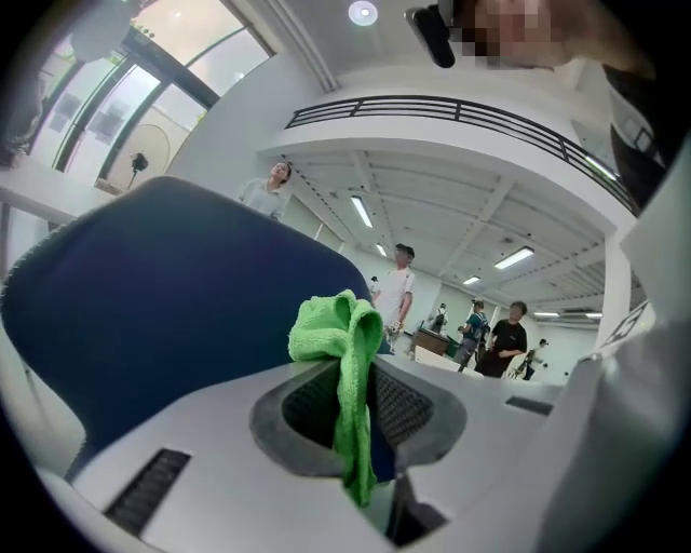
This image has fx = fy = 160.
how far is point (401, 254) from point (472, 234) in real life about 1.92m
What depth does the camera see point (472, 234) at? about 2.58m
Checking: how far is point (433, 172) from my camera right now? about 1.88m
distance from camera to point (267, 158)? about 2.63m
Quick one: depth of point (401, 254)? about 1.84m
